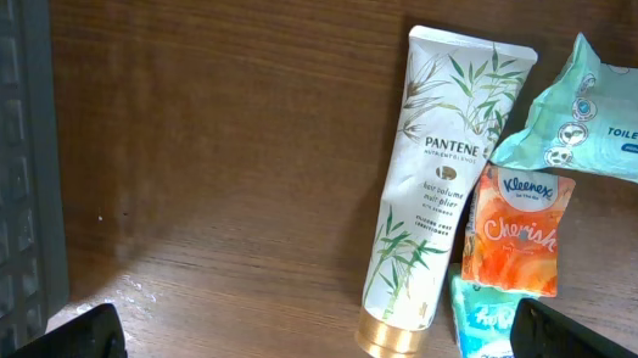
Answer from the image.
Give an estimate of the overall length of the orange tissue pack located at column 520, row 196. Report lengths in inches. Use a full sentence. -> End to end, the orange tissue pack located at column 520, row 196 spans about 2.9 inches.
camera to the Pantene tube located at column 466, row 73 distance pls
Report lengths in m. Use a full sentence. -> Looking through the camera, the Pantene tube located at column 466, row 73 is about 0.234 metres away.
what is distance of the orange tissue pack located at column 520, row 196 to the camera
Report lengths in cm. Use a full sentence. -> The z-distance from the camera to the orange tissue pack located at column 520, row 196 is 23.9 centimetres.
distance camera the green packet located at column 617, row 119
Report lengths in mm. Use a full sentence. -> The camera sees the green packet located at column 617, row 119 at a depth of 210 millimetres.
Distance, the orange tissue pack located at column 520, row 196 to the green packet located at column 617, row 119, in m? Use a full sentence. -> The distance from the orange tissue pack located at column 520, row 196 to the green packet located at column 617, row 119 is 0.064 metres.
